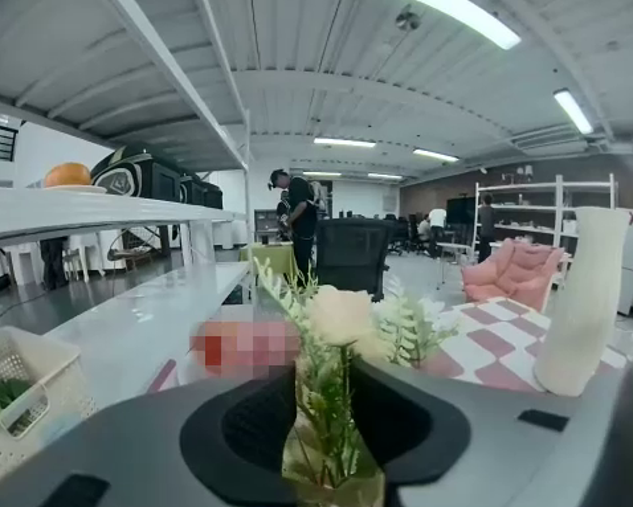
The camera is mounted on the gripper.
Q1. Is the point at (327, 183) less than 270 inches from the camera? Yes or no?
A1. Yes.

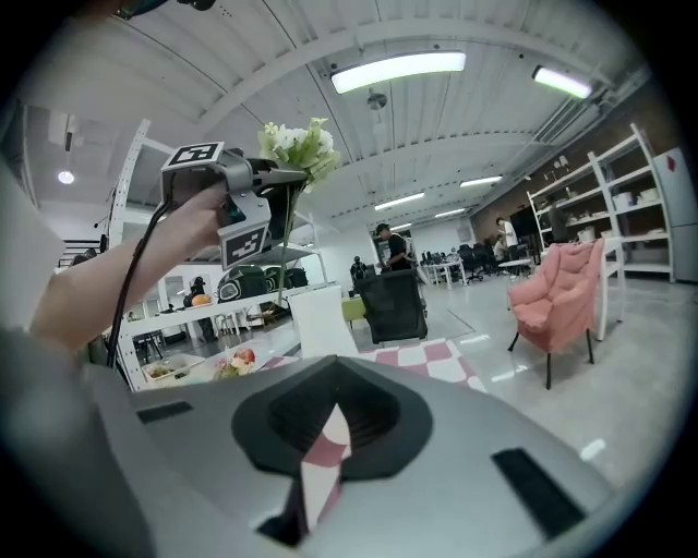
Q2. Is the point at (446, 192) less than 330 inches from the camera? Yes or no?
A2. Yes.

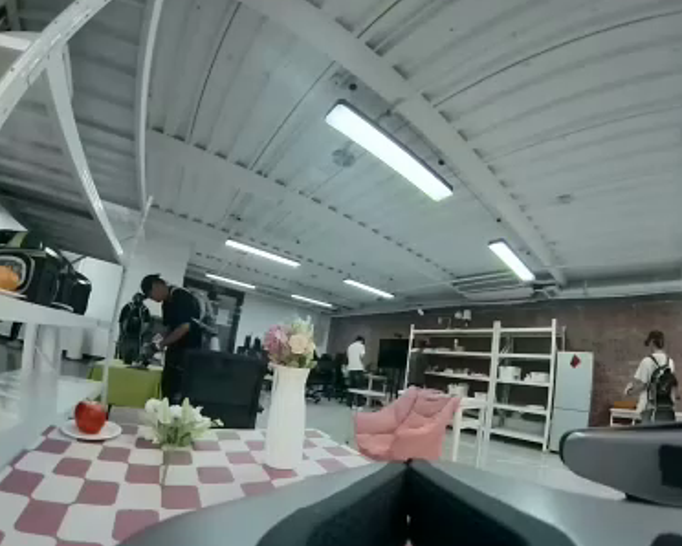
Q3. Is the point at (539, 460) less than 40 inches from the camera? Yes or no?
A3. No.

